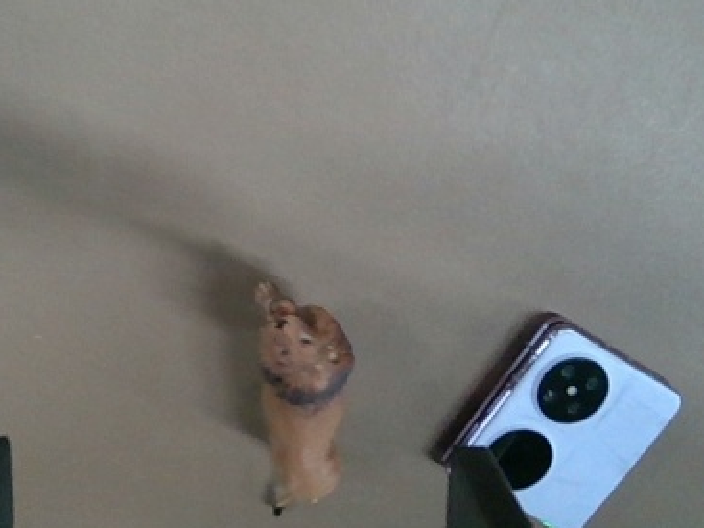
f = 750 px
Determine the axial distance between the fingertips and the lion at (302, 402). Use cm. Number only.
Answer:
9.1
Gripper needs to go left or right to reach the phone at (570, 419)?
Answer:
right
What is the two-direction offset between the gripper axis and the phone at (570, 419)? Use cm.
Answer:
right by 13.7, then down by 4.3
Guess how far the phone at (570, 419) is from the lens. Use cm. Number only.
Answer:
32.0
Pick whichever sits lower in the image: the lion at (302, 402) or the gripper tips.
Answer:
the gripper tips
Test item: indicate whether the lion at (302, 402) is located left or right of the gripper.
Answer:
right
